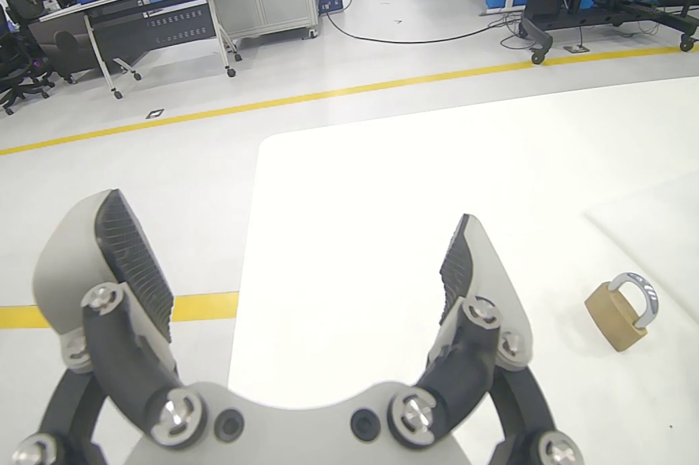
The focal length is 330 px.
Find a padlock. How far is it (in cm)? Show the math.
Location: (617, 320)
Edges: (599, 327), (653, 288)
Size in the image = sqrt((653 - 599)**2 + (327 - 288)**2) = 67 px
Real size ~ 5.0 cm
Depth = focal length * real size / size in the image = 330 * 5.0 / 67 = 24.6 cm
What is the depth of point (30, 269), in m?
1.495
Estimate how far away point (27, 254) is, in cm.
157.4
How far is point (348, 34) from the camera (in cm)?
289.5
